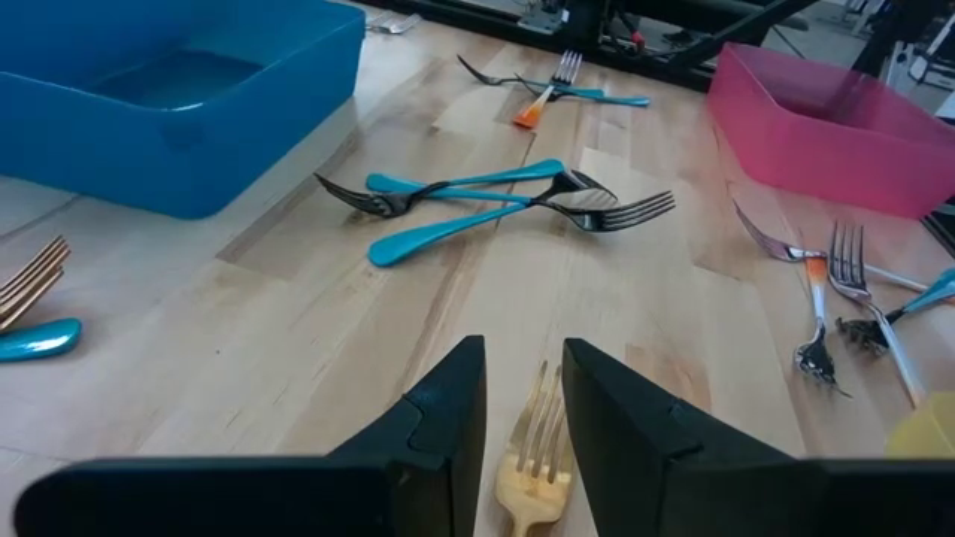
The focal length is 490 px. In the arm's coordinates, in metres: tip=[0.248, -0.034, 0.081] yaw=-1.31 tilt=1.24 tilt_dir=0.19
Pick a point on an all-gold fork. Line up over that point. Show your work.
All-gold fork: at (533, 446)
Where the gripper would land: (456, 535)
Error right in the image ≈ 0.030 m
Error up in the image ≈ 0.036 m
Image right, in the arm's axes = (cos(yaw), sin(yaw)) = (cos(-1.31), sin(-1.31)) = (0.258, -0.966)
Image up, in the arm's axes = (-sin(yaw), cos(yaw)) = (0.966, 0.258)
Move = error right × image right + error up × image up = 0.030 × (0.258, -0.966) + 0.036 × (0.966, 0.258) = (0.043, -0.020) m
Target = tip + move = (0.248, -0.034) + (0.043, -0.020) = (0.291, -0.054) m
Length of the move = √(0.043² + (-0.020)²) = 0.047 m
Lined up before the move (within 0.02 m)? 0.047 ≥ 0.02, so no
